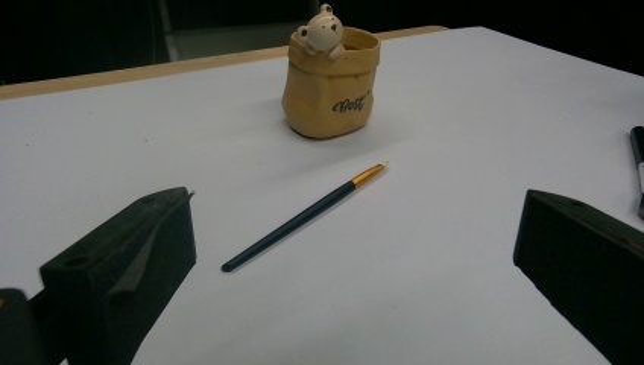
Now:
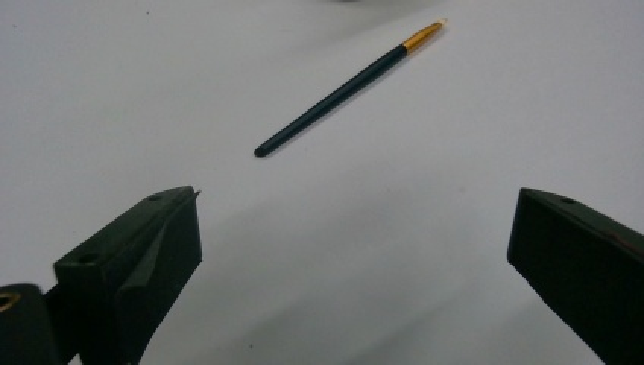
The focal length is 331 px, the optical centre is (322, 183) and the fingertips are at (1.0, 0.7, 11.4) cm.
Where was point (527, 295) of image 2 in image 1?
out of view
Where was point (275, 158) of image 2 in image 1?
[239, 274]
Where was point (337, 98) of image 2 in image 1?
[296, 223]
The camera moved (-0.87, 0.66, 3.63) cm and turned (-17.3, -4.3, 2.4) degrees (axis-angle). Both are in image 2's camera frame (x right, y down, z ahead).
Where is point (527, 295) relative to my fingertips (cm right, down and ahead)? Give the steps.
In image 1: out of view, so can't triangulate
Estimated depth ~ 12.0 cm
Right of the camera = (x - centre x) * depth / focal length = (527 - 322) * 12.0 / 331 = 7.4 cm
Down from the camera = (y - centre y) * depth / focal length = (295 - 183) * 12.0 / 331 = 4.1 cm
Offset = (right, down, depth) - fingertips = (7.4, 4.1, 12.0) - (1.0, 0.7, 11.4) = (6.4, 3.4, 0.6) cm
If I closed now, would that point be between the fingertips? no
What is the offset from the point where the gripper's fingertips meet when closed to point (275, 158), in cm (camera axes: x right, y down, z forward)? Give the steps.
In image 1: (239, 274)
Lens distortion: small
Without the rotation = (239, 274) rotated by (17.3, 4.3, -2.4) degrees = (269, 174)
Disparity in y = 174 - 158 = 16 px
Pixels from centre = 174 - 183 = -9 px
Depth = (focal length * move down - pixels from centre * move ahead) / disparity = (331 * 0.66 - (-9) * 3.63) / 16 = (218.46 - (-32.67)) / 16 = 251.13 / 16 = 15.7 cm
Right of the camera = (x - centre x) * depth / focal length = (275 - 322) * 15.7 / 331 = -2.2 cm
Down from the camera = (y - centre y) * depth / focal length = (158 - 183) * 15.7 / 331 = -1.2 cm
Offset = (right, down, depth) - fingertips = (-2.2, -1.2, 15.7) - (1.0, 0.7, 11.4) = (-3.2, -1.9, 4.3) cm
If I closed now, would that point be between the fingertips? no
